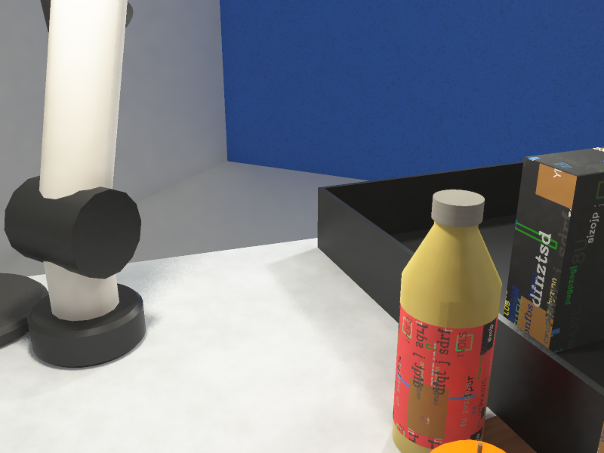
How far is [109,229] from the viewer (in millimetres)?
500

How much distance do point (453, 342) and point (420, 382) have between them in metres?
0.037

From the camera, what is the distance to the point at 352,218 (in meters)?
0.645

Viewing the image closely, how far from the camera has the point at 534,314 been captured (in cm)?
53.5

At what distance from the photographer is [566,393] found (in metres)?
0.387

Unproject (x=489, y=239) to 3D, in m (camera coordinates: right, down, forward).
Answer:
(0.228, 0.016, 0.760)

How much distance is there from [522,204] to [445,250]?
193mm

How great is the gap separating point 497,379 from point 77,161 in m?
0.355

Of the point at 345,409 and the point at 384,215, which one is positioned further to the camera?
the point at 384,215

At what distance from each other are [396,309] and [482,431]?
18.0 cm

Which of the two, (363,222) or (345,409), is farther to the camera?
(363,222)

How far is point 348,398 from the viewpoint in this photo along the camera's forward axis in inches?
18.84

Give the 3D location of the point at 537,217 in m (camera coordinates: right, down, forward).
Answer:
(0.194, -0.008, 0.513)

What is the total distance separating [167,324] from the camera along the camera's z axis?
22.92 inches

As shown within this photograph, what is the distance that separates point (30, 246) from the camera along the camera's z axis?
49.9cm

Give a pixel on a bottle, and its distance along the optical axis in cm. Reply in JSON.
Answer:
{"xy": [446, 330], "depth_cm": 37.1}

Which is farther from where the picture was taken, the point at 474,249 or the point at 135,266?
the point at 135,266

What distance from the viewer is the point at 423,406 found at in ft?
1.300
